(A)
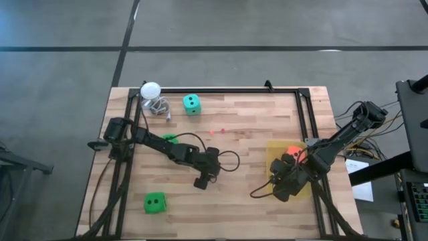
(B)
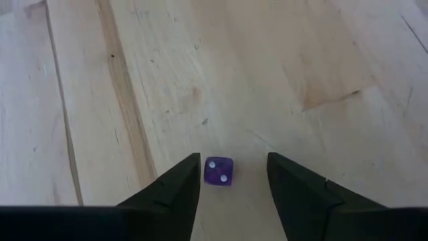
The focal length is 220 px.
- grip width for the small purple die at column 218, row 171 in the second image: 1.3 cm.
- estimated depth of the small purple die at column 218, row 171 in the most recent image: 10.2 cm.
